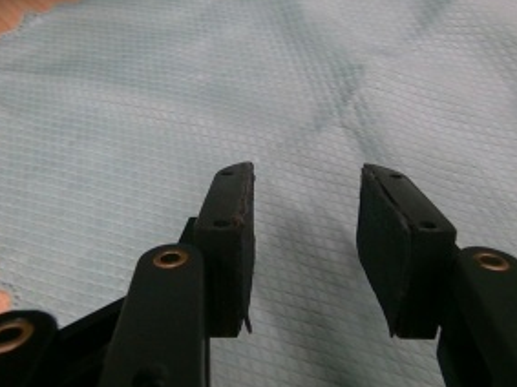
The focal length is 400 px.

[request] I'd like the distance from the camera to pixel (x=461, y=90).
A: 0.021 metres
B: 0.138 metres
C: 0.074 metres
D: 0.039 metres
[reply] B
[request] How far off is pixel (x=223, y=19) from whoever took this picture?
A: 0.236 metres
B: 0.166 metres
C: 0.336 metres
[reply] B
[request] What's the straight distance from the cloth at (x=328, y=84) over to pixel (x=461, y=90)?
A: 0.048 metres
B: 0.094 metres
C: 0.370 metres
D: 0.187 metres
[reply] A
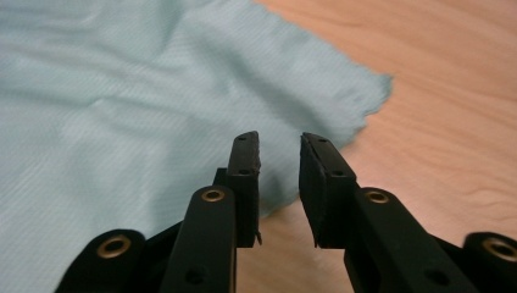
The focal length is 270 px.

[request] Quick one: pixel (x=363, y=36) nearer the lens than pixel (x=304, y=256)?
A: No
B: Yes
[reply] A
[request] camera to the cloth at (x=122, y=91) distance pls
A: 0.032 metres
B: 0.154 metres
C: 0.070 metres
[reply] B
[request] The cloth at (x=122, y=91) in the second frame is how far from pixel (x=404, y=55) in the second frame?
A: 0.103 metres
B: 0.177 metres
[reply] B
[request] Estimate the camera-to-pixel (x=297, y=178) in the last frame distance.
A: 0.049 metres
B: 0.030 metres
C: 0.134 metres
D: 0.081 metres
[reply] C
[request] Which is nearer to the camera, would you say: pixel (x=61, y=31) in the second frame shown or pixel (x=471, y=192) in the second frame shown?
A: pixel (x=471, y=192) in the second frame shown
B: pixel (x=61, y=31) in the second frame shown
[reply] A
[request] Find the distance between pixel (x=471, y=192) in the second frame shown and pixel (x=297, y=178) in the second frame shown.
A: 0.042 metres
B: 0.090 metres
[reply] B
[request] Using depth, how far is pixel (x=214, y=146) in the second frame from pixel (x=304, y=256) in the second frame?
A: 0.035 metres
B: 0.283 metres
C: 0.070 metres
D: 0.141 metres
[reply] C
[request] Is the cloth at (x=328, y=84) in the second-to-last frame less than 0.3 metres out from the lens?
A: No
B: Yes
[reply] B
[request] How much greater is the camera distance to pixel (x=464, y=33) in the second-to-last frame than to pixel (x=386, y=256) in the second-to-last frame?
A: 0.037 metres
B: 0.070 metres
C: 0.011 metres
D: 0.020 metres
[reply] B
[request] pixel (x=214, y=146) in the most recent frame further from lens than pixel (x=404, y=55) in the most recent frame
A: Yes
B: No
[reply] B
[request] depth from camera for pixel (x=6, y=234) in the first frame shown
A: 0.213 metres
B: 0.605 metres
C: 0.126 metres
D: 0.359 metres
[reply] C
